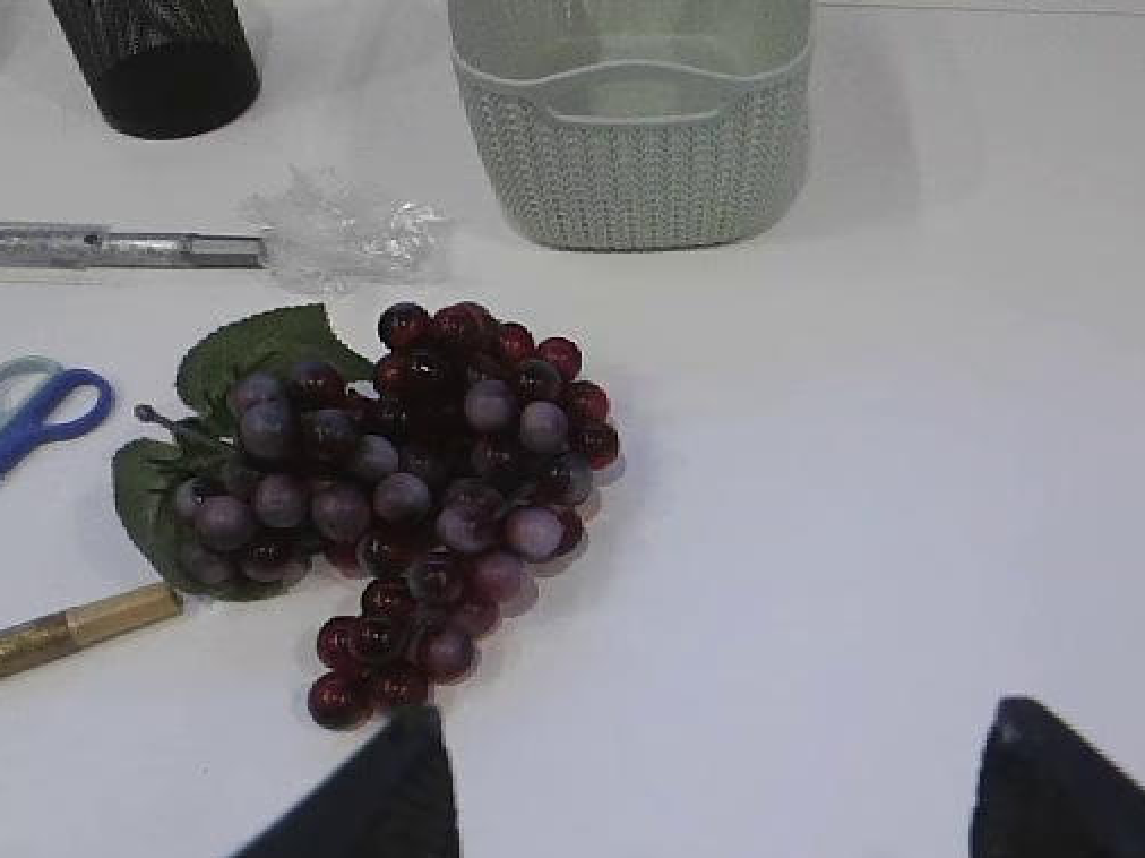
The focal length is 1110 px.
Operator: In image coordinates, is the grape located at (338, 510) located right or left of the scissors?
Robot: Right.
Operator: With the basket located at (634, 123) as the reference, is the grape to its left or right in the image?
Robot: Left.
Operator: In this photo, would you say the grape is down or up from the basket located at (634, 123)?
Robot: Down.
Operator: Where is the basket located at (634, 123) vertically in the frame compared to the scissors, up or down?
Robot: Up.
